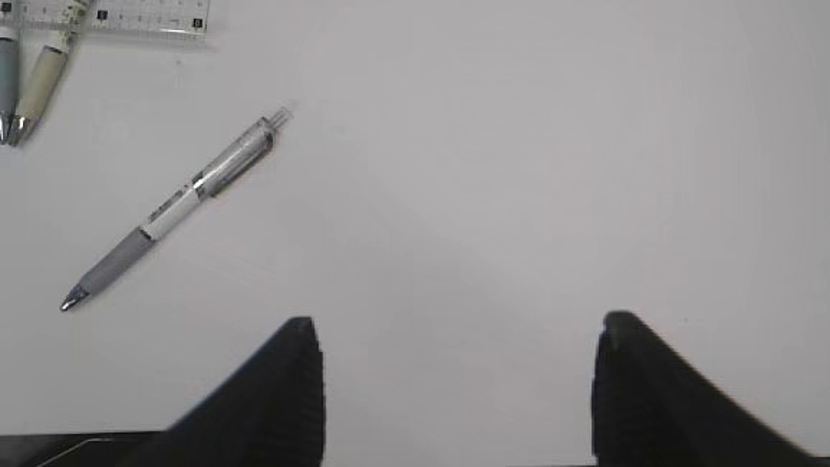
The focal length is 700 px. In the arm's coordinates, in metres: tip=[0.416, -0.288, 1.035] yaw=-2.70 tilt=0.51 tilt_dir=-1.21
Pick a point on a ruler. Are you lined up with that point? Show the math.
Ruler: pixel (125, 12)
Spot straight below the gripper: (425, 271)
Error right in the image ≈ -0.160 m
Error up in the image ≈ 0.141 m
Image right, in the arm's axes = (cos(yaw), sin(yaw)) = (cos(-2.70), sin(-2.70)) = (-0.904, -0.427)
Image up, in the arm's axes = (-sin(yaw), cos(yaw)) = (0.427, -0.904)
Move = error right * image right + error up * image up = -0.160 * (-0.904, -0.427) + 0.141 * (0.427, -0.904) = (0.205, -0.059) m
New position = tip + move = (0.416, -0.288) + (0.205, -0.059) = (0.621, -0.347) m
Length of the move = sqrt(0.205^2 + (-0.059)^2) = 0.213 m
Lined up (within 0.02 m)? 0.213 >= 0.02, so no
